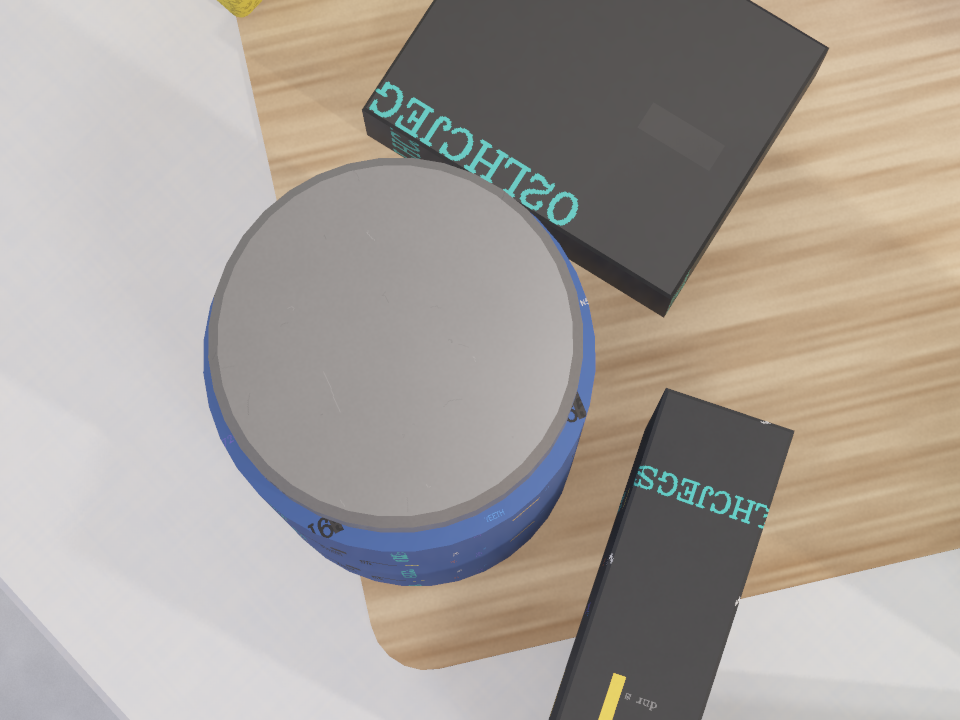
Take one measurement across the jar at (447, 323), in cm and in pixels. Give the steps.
Physical span ≈ 7.6 cm
Endpoints: (268, 503), (544, 227)
Span in the image = √((544 - 268)² + (503 - 227)²) = 390 px
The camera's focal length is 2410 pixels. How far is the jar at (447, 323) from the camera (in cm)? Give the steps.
Distance from the camera = focal length × physical span / span in the image = 2410 × 7.6 / 390 = 47.0 cm
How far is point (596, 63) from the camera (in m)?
0.58
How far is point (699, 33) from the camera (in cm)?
57.9
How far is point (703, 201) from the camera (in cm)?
57.3
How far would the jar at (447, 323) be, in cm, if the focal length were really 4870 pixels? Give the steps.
Distance from the camera = focal length × physical span / span in the image = 4870 × 7.6 / 390 = 94.9 cm
